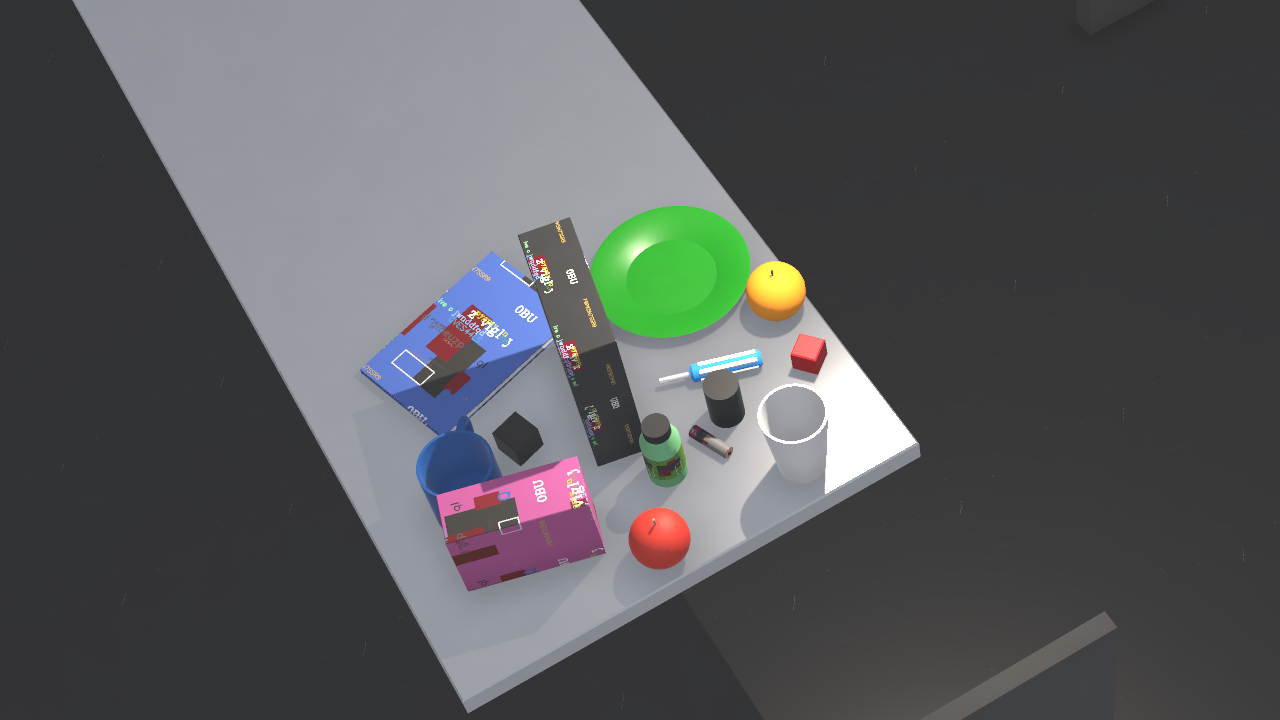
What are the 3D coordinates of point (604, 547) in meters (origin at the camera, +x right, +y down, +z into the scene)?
(-0.037, 0.195, 2.320)

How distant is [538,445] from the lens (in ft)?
7.880

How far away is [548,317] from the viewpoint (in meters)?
2.245

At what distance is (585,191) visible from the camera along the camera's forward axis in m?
2.596

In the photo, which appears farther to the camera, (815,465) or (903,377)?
(903,377)

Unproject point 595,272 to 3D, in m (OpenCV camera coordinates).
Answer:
(-0.050, -0.099, 2.509)

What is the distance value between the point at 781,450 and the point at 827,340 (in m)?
0.205

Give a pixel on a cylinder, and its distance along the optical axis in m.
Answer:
(723, 398), 2.339 m

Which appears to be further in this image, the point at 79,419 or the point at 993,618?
the point at 79,419

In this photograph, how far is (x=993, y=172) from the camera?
11.935 ft

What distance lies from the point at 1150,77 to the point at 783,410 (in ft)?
5.371

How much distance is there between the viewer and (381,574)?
3.400m

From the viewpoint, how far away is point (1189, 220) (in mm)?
3524

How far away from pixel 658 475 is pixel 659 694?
0.948 meters

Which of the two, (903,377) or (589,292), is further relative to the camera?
(903,377)

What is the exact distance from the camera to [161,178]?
12.869 ft

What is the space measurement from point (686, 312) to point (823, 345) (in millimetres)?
169

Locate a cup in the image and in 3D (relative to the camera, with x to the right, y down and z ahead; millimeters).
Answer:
[796, 431], at (164, 75, 2339)

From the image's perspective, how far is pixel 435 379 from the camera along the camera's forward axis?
8.101 feet
